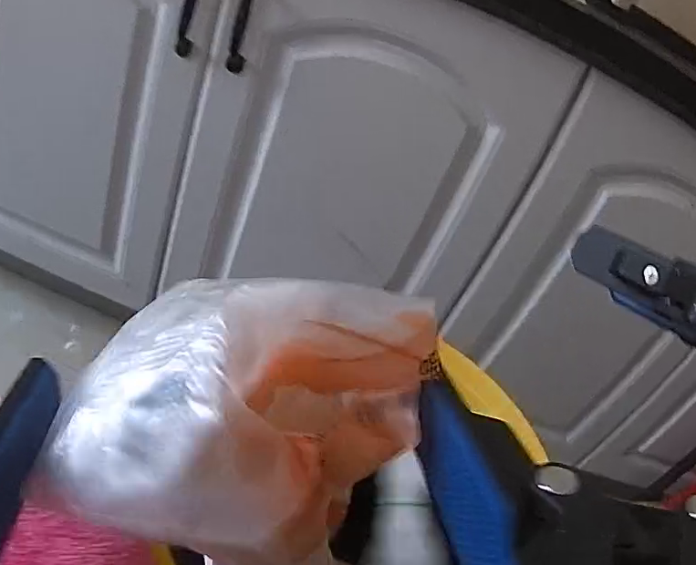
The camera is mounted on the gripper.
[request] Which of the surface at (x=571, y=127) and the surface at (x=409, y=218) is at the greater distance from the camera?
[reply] the surface at (x=409, y=218)
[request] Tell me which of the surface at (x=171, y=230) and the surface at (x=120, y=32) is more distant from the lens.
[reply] the surface at (x=171, y=230)
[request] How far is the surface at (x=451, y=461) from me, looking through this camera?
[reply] 10.2 cm
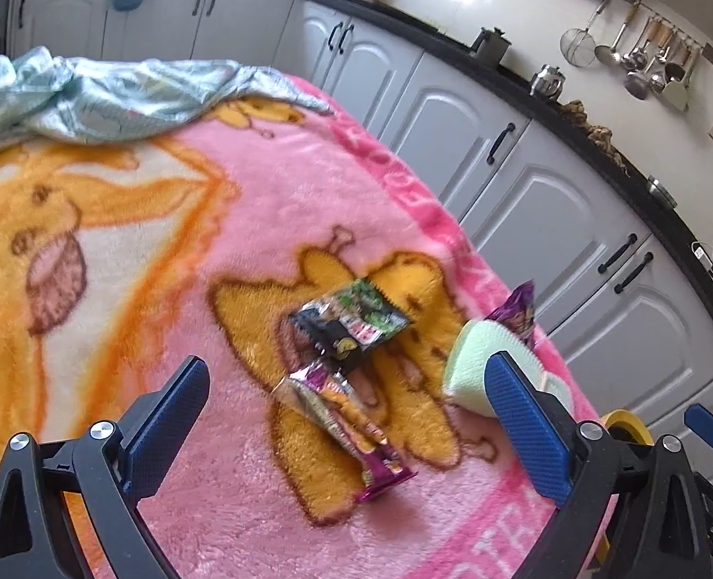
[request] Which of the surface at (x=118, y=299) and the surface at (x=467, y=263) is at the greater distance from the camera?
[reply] the surface at (x=467, y=263)
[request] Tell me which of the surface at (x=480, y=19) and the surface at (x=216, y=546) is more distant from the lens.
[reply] the surface at (x=480, y=19)
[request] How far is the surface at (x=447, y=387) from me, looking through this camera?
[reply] 21.2 cm
